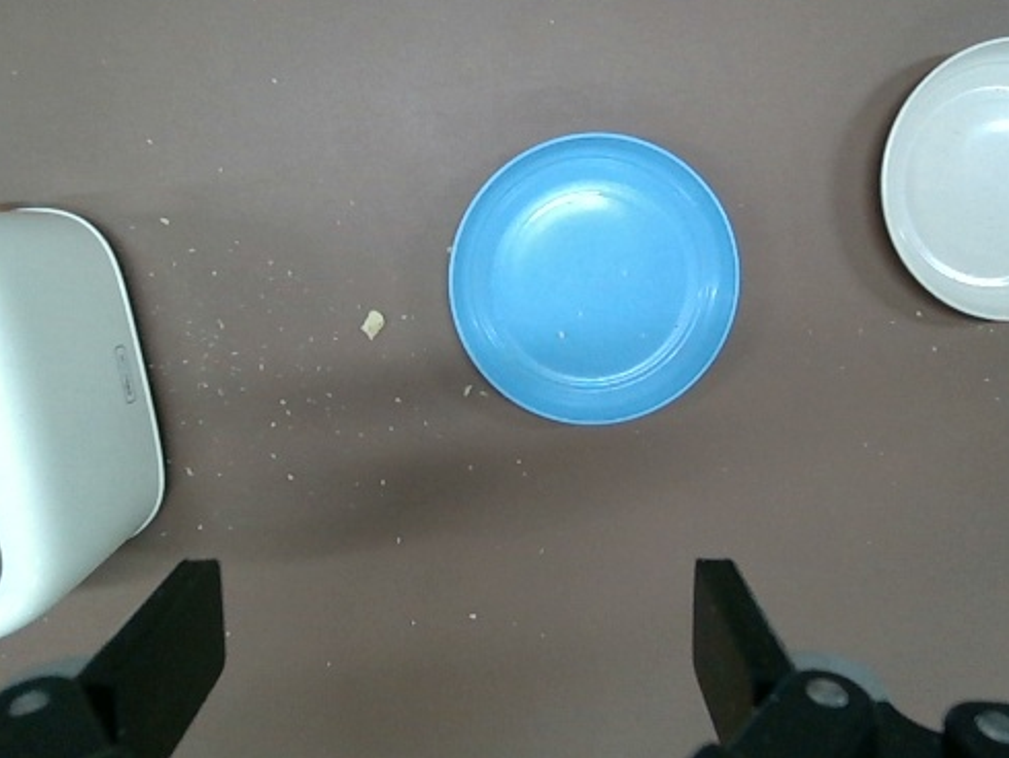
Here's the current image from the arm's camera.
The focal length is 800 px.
Operator: The blue plate: how wide? Tell me briefly.
Robot: Probably around 20.0 centimetres.
Operator: What's the spatial distance between the blue plate at (594, 277) and the toaster at (31, 408)? Tell me briefly.
Robot: Around 34.4 centimetres.
Operator: Compute the depth of the toaster in camera coordinates. Answer in a sentence.
Robot: Its depth is about 40.3 centimetres.
